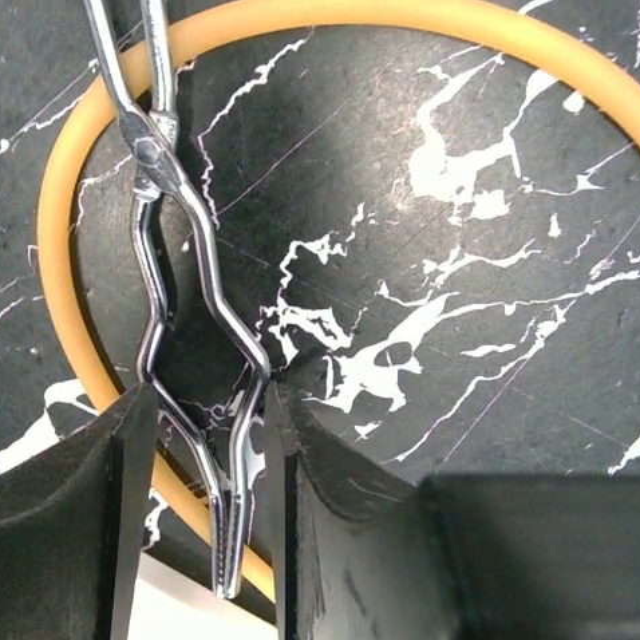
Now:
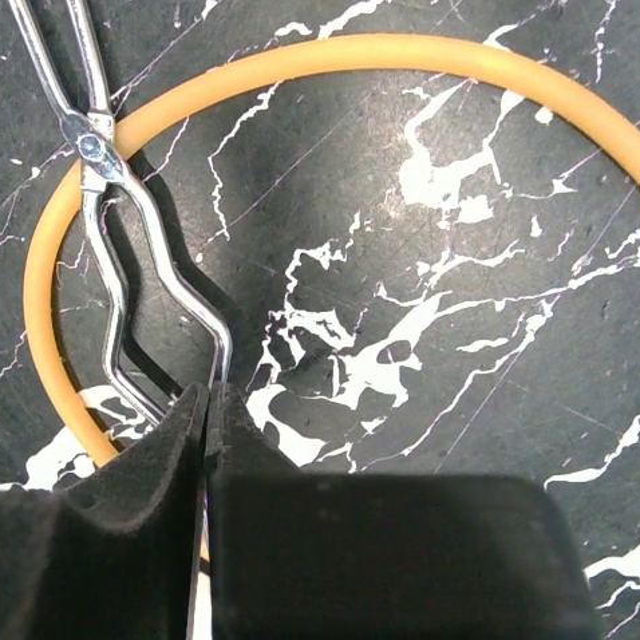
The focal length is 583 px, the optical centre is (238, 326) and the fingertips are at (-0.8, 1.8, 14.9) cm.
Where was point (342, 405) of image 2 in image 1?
[335, 407]
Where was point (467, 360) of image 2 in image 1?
[471, 366]
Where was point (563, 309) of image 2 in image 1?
[577, 316]
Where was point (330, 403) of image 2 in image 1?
[322, 405]
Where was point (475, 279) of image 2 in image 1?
[486, 280]
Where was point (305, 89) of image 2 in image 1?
[310, 63]
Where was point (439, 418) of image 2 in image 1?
[437, 424]
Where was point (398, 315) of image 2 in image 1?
[400, 315]
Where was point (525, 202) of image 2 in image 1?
[545, 199]
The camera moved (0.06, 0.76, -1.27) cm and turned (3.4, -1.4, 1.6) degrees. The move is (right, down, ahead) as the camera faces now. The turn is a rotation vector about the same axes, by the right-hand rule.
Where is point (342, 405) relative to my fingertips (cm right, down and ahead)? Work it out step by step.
Same point in image 1: (335, 407)
Lens distortion: small
Without the rotation = (335, 407) rotated by (-3.4, 1.4, -1.6) degrees = (353, 440)
Disparity in y = 440 - 405 = 35 px
Pixels from centre = 440 - 326 = 114 px
Depth = (focal length · move down - pixels from centre · move ahead) / disparity = (583 · 0.76 - 114 · (-1.27)) / 35 = (443.08 - (-144.78)) / 35 = 587.86 / 35 = 16.8 cm
Right of the camera = (x - centre x) · depth / focal length = (342 - 238) · 16.8 / 583 = 3.0 cm
Down from the camera = (y - centre y) · depth / focal length = (405 - 326) · 16.8 / 583 = 2.3 cm
From the fingertips = (right, down, depth) - fingertips = (3.0, 2.3, 16.8) - (-0.8, 1.8, 14.9) = (3.8, 0.5, 1.9) cm
Would closing now pinch that exact spot? maybe
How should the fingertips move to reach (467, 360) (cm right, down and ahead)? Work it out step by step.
Same point in image 1: (471, 366)
Lens distortion: small
Without the rotation = (471, 366) rotated by (-3.4, 1.4, -1.6) degrees = (491, 395)
Disparity in y = 395 - 360 = 35 px
Pixels from centre = 395 - 326 = 69 px
Depth = (focal length · move down - pixels from centre · move ahead) / disparity = (583 · 0.76 - 69 · (-1.27)) / 35 = (443.08 - (-87.63)) / 35 = 530.71 / 35 = 15.2 cm
Right of the camera = (x - centre x) · depth / focal length = (467 - 238) · 15.2 / 583 = 6.0 cm
Down from the camera = (y - centre y) · depth / focal length = (360 - 326) · 15.2 / 583 = 0.9 cm
From the fingertips = (right, down, depth) - fingertips = (6.0, 0.9, 15.2) - (-0.8, 1.8, 14.9) = (6.8, -0.9, 0.3) cm
Would closing now pinch that exact spot? no
